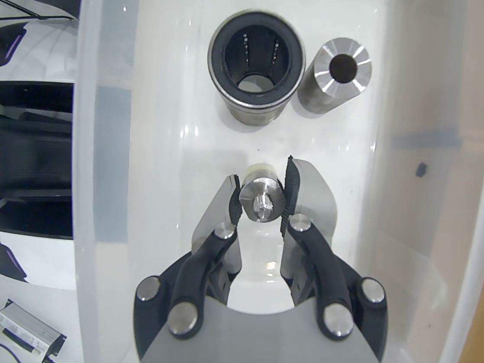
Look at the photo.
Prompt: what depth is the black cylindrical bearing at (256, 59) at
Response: Maybe 13.7 cm.

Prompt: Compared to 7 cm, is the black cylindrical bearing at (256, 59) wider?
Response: no

